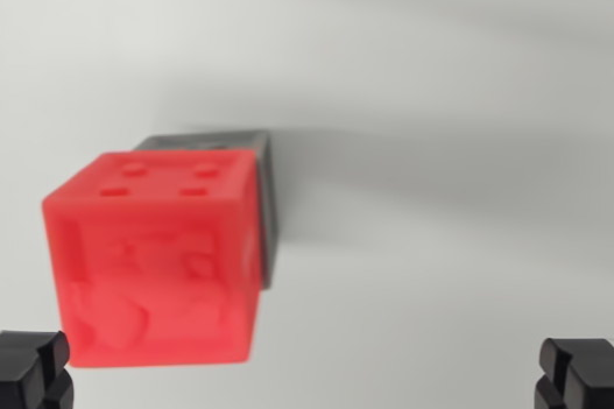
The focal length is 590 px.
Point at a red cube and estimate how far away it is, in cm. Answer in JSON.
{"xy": [153, 231], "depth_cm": 16.8}
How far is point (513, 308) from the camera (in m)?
0.288
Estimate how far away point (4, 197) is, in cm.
27.5
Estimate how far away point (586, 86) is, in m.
0.258
